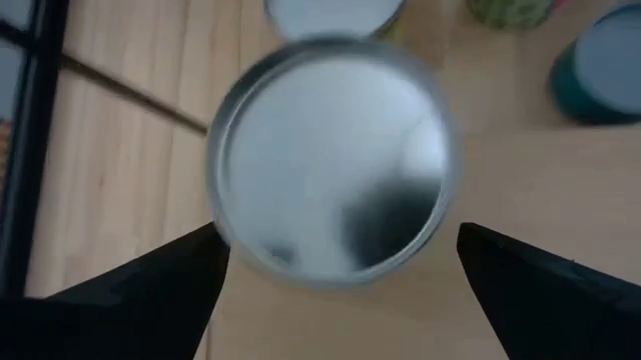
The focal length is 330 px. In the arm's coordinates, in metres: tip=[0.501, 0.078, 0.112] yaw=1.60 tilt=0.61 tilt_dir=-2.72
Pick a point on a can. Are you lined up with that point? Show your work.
Can: at (331, 160)
Spot straight below the gripper: (353, 239)
Error right in the image: about 0.002 m
Error up in the image: about 0.018 m
Image right, in the arm's axes = (cos(yaw), sin(yaw)) = (cos(1.60), sin(1.60)) = (-0.029, 1.000)
Image up, in the arm's axes = (-sin(yaw), cos(yaw)) = (-1.000, -0.029)
Move = error right * image right + error up * image up = 0.002 * (-0.029, 1.000) + 0.018 * (-1.000, -0.029) = (-0.018, 0.001) m
New position = tip + move = (0.501, 0.078) + (-0.018, 0.001) = (0.483, 0.079) m
Length of the move = sqrt((-0.018)^2 + 0.001^2) = 0.018 m
Lined up (within 0.02 m)? 0.018 < 0.02, so yes
